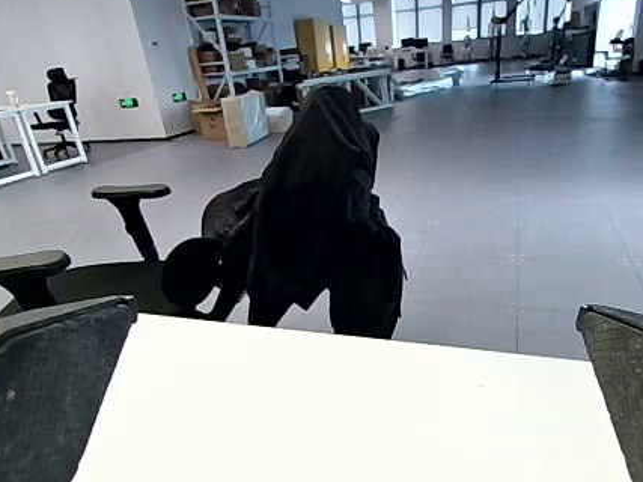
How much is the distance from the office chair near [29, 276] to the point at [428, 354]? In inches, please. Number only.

37.9

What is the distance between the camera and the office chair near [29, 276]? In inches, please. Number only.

41.2

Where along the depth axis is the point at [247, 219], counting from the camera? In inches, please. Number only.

44.6

